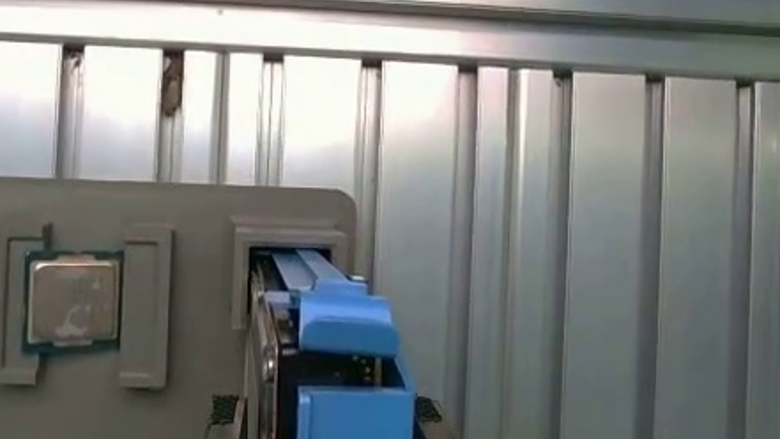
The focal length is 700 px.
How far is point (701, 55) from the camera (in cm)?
29.1
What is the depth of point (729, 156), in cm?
29.3
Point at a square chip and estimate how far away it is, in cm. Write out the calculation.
Position in the image: (71, 287)
Edge pixels: (71, 348), (73, 254)
Span in the image = √((73 − 71)² + (348 − 254)²) = 94 px
Physical span ≈ 3.5 cm
Distance = focal length × physical span / span in the image = 700 × 3.5 / 94 = 26.1 cm
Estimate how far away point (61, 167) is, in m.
0.278
